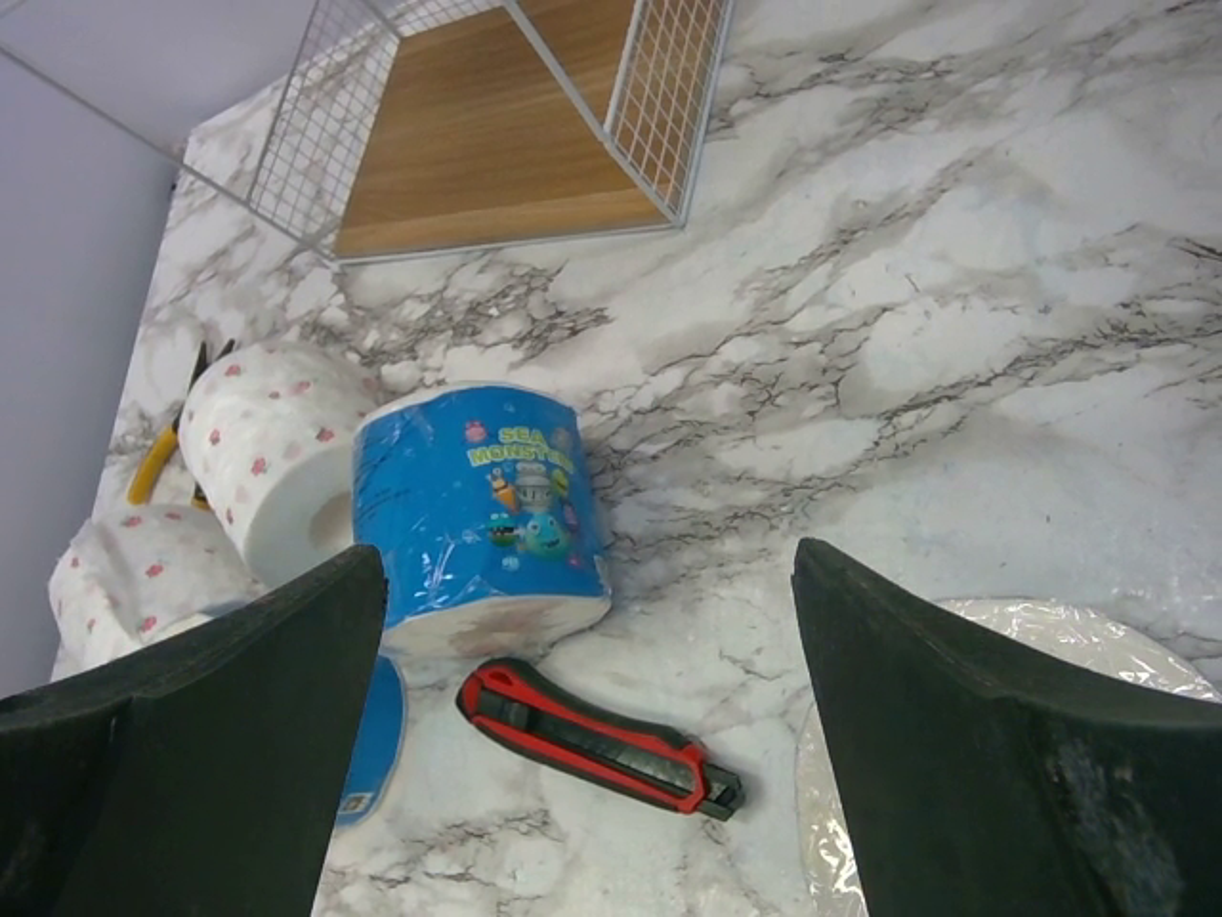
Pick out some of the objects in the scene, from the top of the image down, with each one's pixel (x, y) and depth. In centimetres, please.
white wire basket: [652, 117], 43.1 cm
white toilet paper roll: [268, 430], 39.7 cm
yellow black pliers: [159, 453], 62.2 cm
blue wrapped paper roll: [476, 501], 30.9 cm
white toilet paper roll: [136, 577], 42.7 cm
red black utility knife: [510, 702], 36.9 cm

